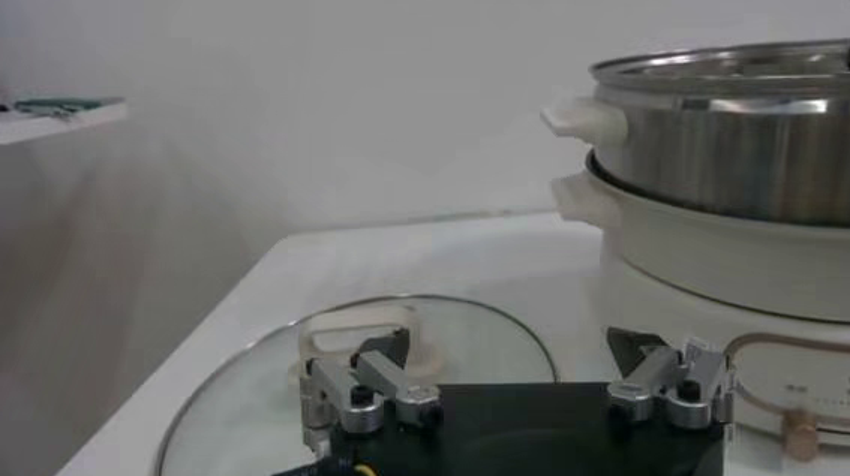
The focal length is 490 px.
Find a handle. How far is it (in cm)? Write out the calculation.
Position in the image: (580, 119)
Edges: (544, 121), (627, 121)
Size in the image = 627 - 544 = 83 px
Physical size ~ 5.3 cm
Distance from the camera = focal length * physical size / size in the image = 490 * 5.3 / 83 = 31.3 cm
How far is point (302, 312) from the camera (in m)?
0.51
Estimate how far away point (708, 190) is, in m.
0.27
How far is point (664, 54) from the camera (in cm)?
45.3
